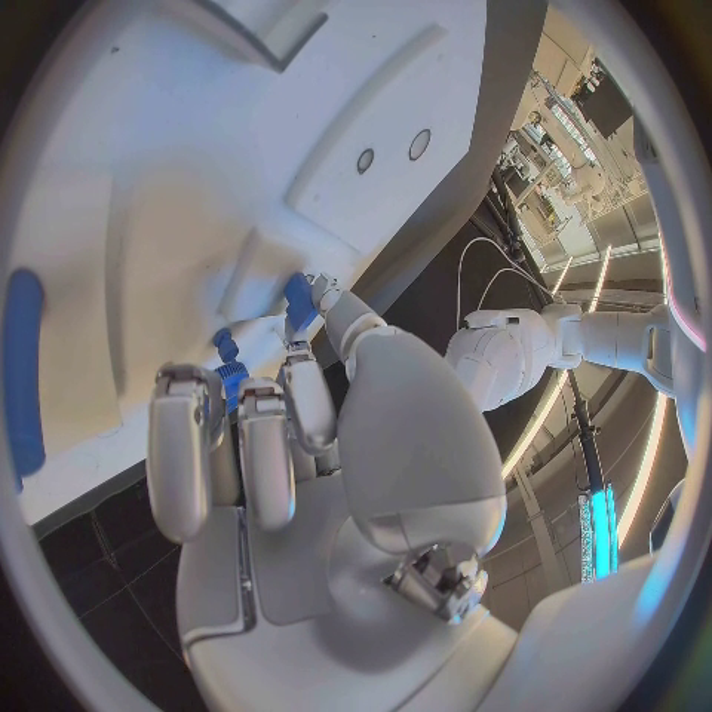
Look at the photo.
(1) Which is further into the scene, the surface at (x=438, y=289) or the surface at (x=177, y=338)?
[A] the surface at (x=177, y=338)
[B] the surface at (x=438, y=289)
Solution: B
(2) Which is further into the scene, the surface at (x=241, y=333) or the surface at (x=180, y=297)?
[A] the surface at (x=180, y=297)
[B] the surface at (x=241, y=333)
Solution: B
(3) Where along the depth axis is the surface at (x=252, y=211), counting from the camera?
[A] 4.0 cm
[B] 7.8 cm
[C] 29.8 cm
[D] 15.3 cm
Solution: B
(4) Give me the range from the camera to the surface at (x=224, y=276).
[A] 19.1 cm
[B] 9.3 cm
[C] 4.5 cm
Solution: B
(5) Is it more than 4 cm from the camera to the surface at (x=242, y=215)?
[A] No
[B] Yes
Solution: B
